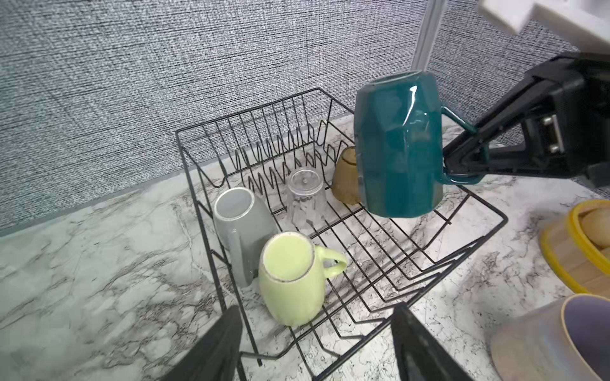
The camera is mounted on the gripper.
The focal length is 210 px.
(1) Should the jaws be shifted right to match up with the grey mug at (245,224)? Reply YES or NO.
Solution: NO
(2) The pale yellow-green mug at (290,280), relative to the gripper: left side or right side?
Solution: Left, as far as I can tell.
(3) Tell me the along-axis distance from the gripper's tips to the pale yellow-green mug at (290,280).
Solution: Looks like 0.088 m.
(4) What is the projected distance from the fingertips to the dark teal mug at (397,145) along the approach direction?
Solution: Still 0.101 m.
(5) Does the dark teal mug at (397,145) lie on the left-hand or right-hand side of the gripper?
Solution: Pretty sure it's right.
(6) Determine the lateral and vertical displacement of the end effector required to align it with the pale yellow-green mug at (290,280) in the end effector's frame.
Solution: Move the gripper 0.021 m to the left and 0.077 m down.
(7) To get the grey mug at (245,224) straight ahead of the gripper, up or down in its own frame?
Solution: In the end effector's frame, the vertical direction toward the grey mug at (245,224) is down.
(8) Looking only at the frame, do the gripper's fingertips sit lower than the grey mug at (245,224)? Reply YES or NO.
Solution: YES.
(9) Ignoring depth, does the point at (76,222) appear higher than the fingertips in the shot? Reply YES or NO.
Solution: YES.
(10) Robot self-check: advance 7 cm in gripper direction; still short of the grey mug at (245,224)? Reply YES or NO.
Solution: YES
